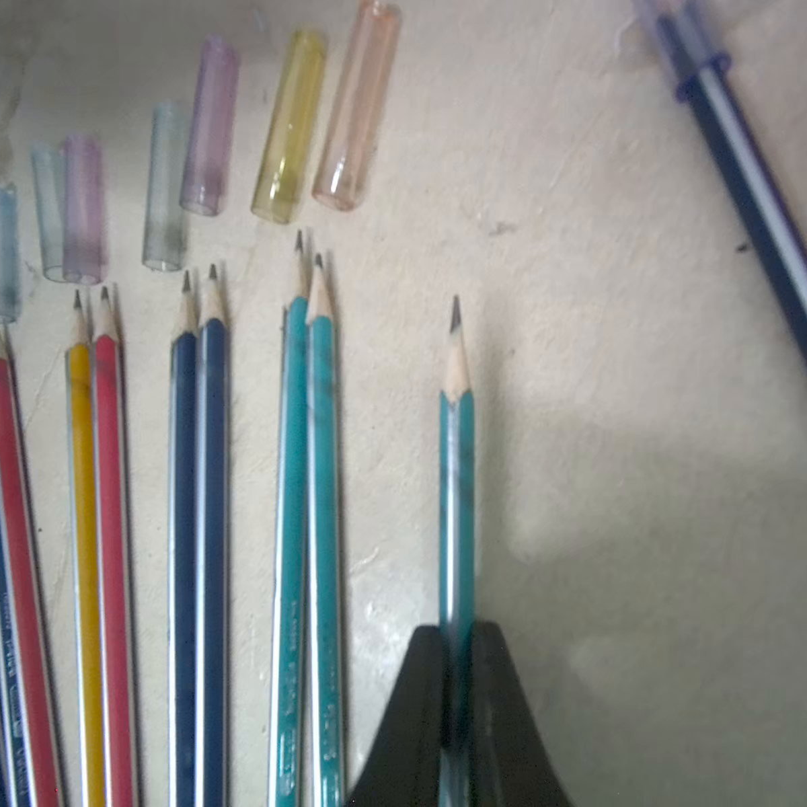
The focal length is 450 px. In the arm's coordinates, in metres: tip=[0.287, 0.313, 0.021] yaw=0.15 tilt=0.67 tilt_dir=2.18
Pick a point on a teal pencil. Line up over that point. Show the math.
Teal pencil: pixel (458, 454)
Spot straight below the gripper: (471, 644)
Offset right in the picture ≈ 0.000 m
Offset up in the picture ≈ 0.040 m
Picture right, in the arm's axes = (cos(yaw), sin(yaw)) = (cos(0.15), sin(0.15)) = (0.989, 0.149)
Picture up, in the arm's axes = (-sin(yaw), cos(yaw)) = (-0.149, 0.989)
Move = offset right × picture right + offset up × picture up = 0.000 × (0.989, 0.149) + 0.040 × (-0.149, 0.989) = (-0.006, 0.040) m
Target = tip + move = (0.287, 0.313) + (-0.006, 0.040) = (0.281, 0.353) m
Distance to move = √((-0.006)² + 0.040²) = 0.040 m
Lined up before moving (within 0.02 m)? 0.040 ≥ 0.02, so no
